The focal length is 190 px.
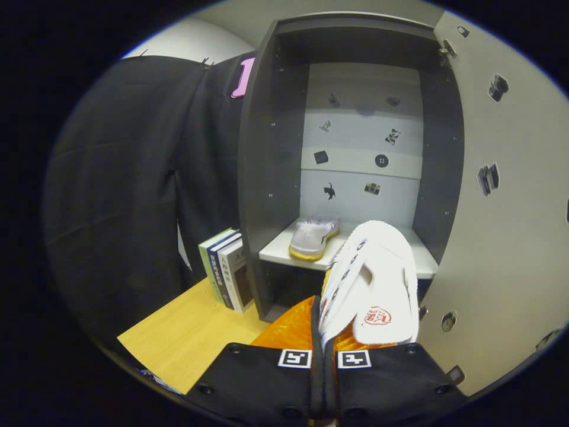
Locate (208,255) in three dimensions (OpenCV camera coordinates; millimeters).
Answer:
(-218, 129, 503)

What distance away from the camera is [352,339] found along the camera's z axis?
0.259 feet

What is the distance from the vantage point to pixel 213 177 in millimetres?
743

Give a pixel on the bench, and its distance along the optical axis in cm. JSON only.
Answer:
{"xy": [192, 331], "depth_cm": 43.4}

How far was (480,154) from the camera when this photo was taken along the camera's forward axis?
137 millimetres

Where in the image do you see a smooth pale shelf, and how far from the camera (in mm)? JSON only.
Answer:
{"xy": [280, 248], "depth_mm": 360}

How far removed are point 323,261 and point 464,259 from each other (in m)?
0.222

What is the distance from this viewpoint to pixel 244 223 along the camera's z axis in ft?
1.039

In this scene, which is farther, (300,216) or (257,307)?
(300,216)

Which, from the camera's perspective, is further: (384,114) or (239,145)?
(384,114)

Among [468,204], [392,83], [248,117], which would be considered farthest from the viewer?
[392,83]

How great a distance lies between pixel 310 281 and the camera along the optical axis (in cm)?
52.9

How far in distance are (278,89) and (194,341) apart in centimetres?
75.1

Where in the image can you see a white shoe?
[373,285]

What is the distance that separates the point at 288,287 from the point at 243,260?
154 mm

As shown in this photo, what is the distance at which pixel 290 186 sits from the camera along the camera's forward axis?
1.588 feet

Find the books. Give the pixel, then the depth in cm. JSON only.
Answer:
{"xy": [227, 272], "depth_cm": 49.3}

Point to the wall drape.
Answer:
[131,178]

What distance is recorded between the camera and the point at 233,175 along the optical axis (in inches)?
28.24

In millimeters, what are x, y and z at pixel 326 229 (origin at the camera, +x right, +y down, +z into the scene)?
(70, 30, 321)

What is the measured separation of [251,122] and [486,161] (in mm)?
341

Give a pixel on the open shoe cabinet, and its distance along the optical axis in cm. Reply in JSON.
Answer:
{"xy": [262, 178], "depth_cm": 34.8}

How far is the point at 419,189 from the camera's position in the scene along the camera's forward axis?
42.5 centimetres
